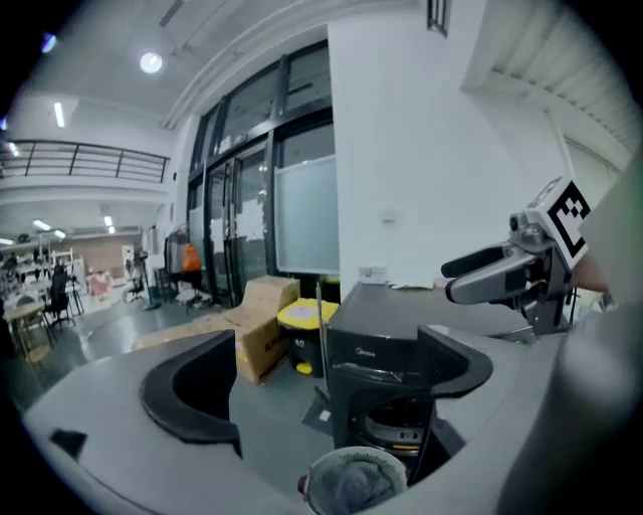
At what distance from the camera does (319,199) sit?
1.541 metres

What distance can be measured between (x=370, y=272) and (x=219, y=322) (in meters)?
1.192

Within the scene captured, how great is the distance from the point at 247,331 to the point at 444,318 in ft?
3.614

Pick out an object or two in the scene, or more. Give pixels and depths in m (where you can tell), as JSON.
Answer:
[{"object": "basket", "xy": [351, 486]}, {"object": "machine", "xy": [387, 336], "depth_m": 0.298}]

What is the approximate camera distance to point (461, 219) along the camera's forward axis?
82.6 cm

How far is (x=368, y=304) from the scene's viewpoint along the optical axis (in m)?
0.490

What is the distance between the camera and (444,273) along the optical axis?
20.0 cm

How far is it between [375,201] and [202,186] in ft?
11.036

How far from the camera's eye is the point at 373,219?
1062mm

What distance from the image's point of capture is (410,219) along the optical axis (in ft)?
3.170

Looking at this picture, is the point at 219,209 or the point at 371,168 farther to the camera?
the point at 219,209

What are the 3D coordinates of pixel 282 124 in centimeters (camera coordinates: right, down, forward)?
(-50.1, -159.9, 148.1)

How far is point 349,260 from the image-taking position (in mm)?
1147

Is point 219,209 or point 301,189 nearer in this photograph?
point 301,189

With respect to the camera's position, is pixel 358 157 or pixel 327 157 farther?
pixel 327 157

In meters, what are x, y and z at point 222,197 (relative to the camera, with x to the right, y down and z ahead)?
(-1.560, -0.887, 2.006)

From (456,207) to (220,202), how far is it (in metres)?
2.990

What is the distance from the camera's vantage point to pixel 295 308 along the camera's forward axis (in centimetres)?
115.1
